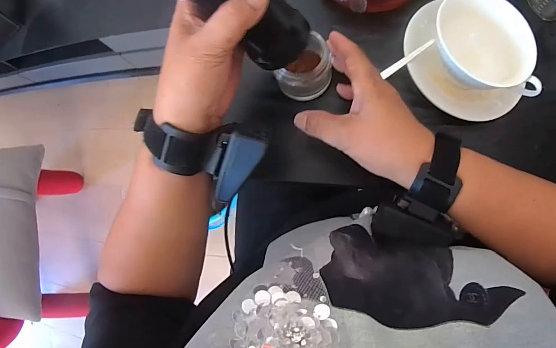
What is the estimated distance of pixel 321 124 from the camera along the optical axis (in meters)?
0.28

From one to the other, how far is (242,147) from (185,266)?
0.422 feet

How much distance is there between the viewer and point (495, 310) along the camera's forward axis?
162mm

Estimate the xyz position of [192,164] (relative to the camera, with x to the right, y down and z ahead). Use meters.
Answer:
(-0.065, -0.007, 0.258)

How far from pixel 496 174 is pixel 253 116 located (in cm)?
28.1

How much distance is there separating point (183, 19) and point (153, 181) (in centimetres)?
12.3

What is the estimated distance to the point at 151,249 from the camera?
0.900ft

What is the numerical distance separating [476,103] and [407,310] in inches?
8.98

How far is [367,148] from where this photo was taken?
255 mm

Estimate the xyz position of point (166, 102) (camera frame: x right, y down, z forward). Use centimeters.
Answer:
(-7.8, -4.9, 23.0)

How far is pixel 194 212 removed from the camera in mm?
289

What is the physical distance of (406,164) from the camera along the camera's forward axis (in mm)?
245

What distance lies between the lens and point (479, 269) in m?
0.19

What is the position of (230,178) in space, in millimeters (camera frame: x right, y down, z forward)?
(-38, 4, 273)

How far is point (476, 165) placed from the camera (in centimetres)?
23.1

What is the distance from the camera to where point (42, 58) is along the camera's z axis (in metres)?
0.93
